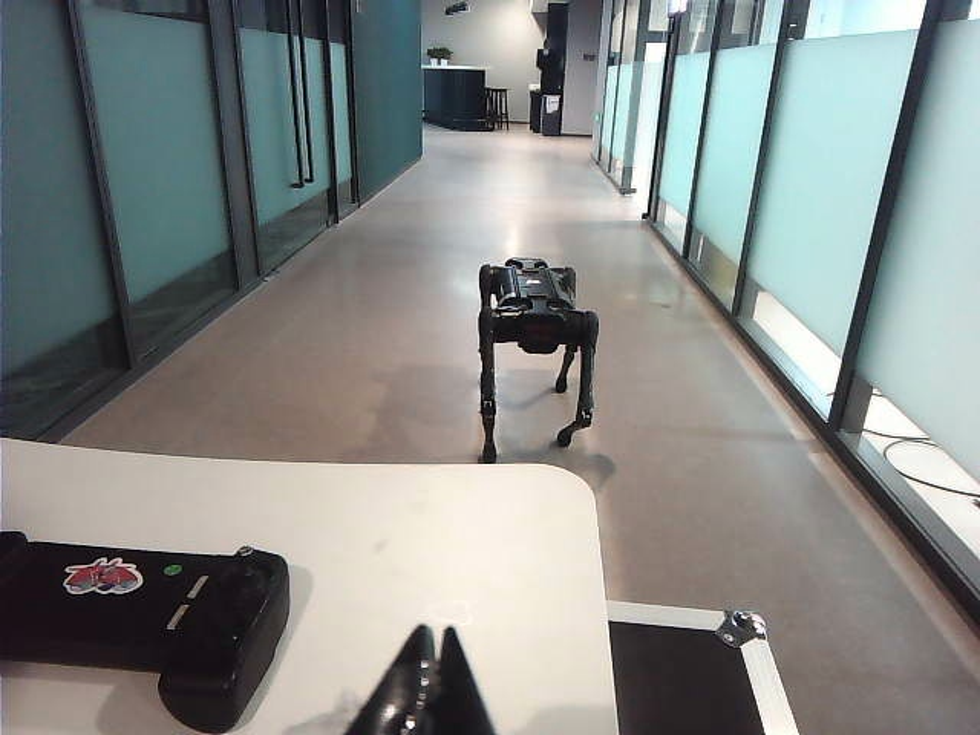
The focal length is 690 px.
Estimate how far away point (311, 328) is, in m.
2.865
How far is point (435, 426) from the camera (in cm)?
212.7
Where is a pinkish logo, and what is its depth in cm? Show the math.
Location: (107, 578)
Opposite edges: (68, 575), (141, 575)
Span in the image = 141 − 68 = 73 px
True span ≈ 4.3 cm
Depth = focal length × true span ÷ span in the image = 690 × 4.3 ÷ 73 = 40.6 cm
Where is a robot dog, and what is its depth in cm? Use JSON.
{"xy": [536, 314], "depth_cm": 176.1}
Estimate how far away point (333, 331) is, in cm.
285.5
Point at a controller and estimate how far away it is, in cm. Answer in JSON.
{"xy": [199, 619], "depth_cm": 37.8}
